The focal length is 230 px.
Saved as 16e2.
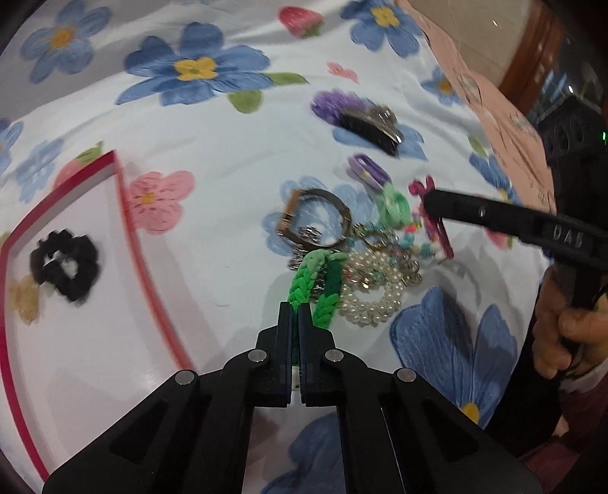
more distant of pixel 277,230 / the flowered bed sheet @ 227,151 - The flowered bed sheet @ 227,151.
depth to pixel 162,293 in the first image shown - 14.6 cm.
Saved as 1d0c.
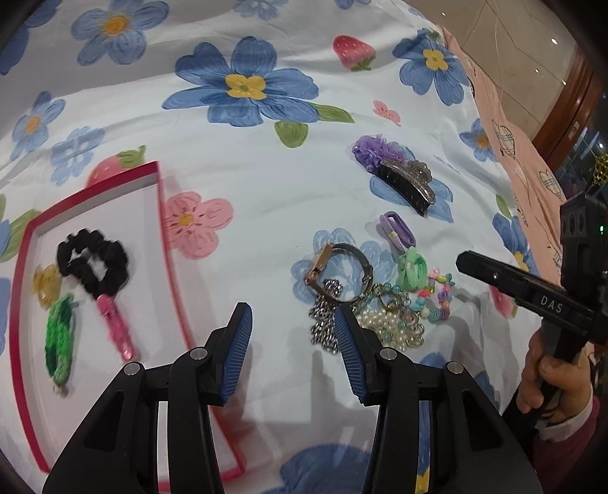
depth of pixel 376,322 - 18.2 cm.
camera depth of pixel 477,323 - 19.4 cm.
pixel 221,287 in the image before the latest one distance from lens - 15.6 cm.
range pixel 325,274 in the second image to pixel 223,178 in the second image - 14.8 cm.
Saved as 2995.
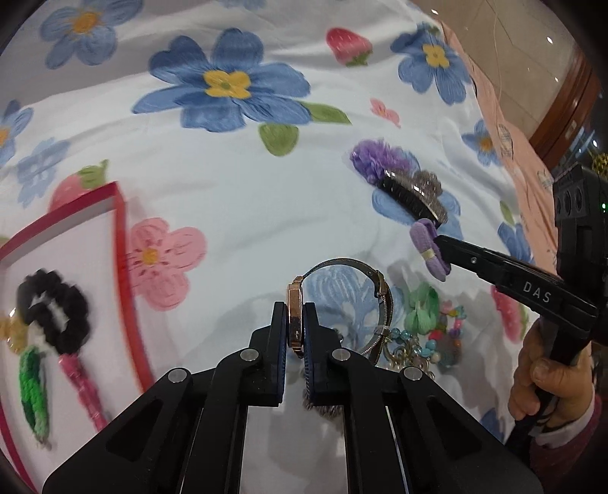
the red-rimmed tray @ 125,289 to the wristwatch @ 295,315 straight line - 11.7 cm.
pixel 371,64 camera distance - 38.7 cm.
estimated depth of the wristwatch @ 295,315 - 11.3 cm.
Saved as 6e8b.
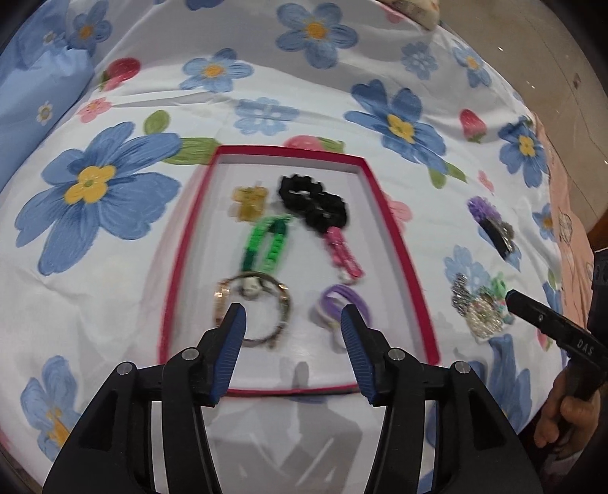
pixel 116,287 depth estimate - 16.8 cm.
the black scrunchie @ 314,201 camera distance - 27.0 cm.
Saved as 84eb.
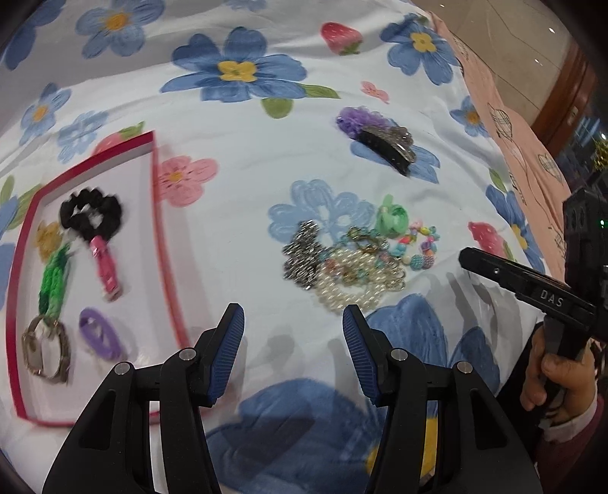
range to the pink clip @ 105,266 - 15.0 cm.
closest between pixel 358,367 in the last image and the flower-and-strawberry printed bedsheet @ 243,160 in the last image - Pixel 358,367 in the last image.
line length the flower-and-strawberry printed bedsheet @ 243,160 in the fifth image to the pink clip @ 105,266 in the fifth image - 18.0 cm.
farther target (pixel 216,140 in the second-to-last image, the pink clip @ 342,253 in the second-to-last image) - Pixel 216,140 in the second-to-last image.
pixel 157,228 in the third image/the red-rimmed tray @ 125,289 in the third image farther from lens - Pixel 157,228 in the third image.
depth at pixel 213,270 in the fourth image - 20.6 cm.
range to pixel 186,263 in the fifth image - 17.5 cm.
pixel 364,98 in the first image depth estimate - 35.0 cm.
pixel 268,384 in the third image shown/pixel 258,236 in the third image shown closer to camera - Pixel 268,384 in the third image shown.
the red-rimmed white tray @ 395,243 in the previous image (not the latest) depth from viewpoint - 23.5 cm.
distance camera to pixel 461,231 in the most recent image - 24.5 cm.
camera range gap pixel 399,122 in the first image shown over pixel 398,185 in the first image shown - 9.7 cm.
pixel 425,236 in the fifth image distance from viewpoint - 22.8 cm.
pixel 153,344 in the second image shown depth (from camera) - 14.5 cm.
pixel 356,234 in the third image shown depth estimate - 21.1 cm.
